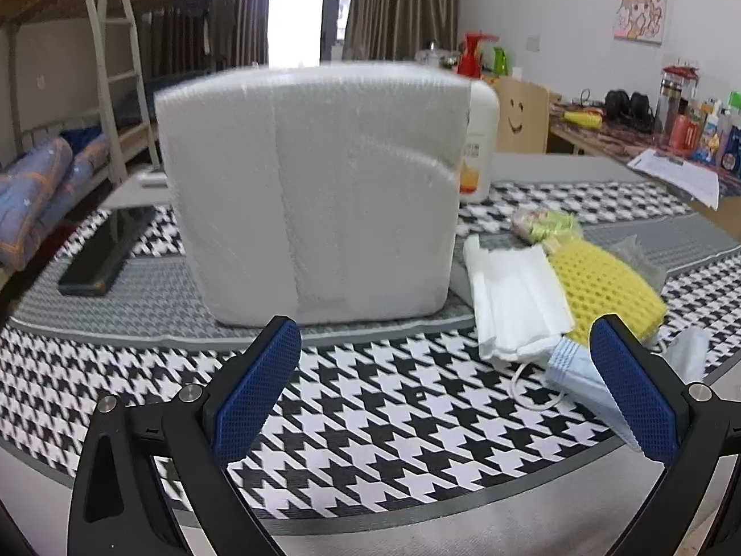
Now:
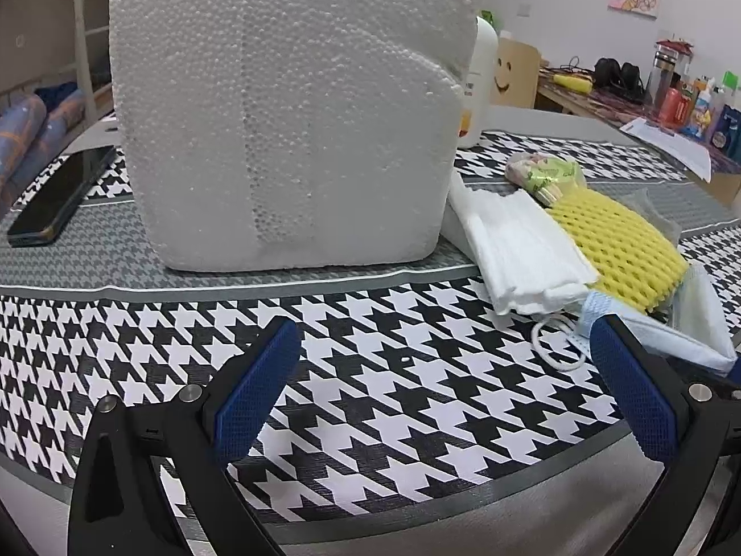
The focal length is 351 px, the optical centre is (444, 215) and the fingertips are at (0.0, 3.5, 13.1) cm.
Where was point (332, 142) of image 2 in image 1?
[354, 226]
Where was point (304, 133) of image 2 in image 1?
[332, 219]
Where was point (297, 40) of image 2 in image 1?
[320, 150]
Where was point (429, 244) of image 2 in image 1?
[438, 300]
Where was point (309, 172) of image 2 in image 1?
[337, 248]
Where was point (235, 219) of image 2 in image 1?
[278, 283]
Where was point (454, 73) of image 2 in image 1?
[449, 165]
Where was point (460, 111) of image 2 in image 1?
[458, 189]
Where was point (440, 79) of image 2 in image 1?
[438, 172]
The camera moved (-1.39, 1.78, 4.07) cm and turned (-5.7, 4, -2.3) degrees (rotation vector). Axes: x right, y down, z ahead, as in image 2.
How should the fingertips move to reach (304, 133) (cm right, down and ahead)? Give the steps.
Match in image 1: (332, 219)
Lens distortion: too large to triangulate
Depth ≈ 14.5 cm
Right of the camera ≈ -6.2 cm
Down from the camera ≈ -3.7 cm
Offset = (right, down, depth) − fingertips = (-6.2, -3.7, 14.5) − (0.0, 3.5, 13.1) = (-6.2, -7.2, 1.4) cm
Between the fingers? no
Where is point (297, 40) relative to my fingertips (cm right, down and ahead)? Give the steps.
Match in image 1: (320, 150)
Lens distortion: too large to triangulate
Depth ≈ 12.1 cm
Right of the camera ≈ -6.0 cm
Down from the camera ≈ -7.1 cm
Offset = (right, down, depth) − fingertips = (-6.0, -7.1, 12.1) − (0.0, 3.5, 13.1) = (-6.0, -10.6, -1.0) cm
Between the fingers? no
